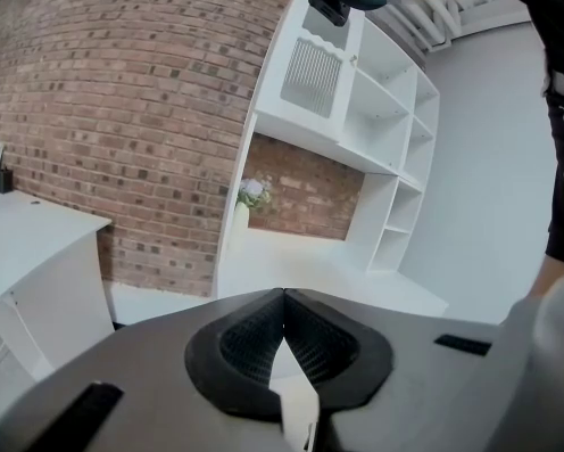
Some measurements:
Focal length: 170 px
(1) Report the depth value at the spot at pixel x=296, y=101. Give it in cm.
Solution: 42.9 centimetres
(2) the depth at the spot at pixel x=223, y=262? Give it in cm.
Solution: 55.1 centimetres
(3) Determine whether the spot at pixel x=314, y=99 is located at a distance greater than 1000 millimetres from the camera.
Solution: no
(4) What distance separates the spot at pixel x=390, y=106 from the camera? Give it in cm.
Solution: 60.9 centimetres
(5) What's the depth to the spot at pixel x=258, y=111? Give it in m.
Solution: 0.407 metres
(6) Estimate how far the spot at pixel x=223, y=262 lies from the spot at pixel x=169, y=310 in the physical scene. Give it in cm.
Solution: 54.1 centimetres
